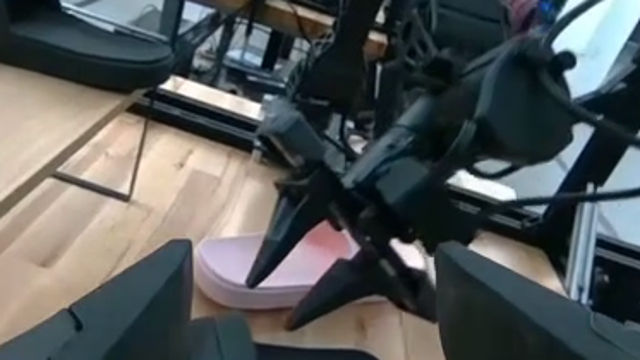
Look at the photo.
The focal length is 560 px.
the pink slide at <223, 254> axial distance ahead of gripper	0.355 meters.
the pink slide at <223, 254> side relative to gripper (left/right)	Left.
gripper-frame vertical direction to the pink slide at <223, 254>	Down.
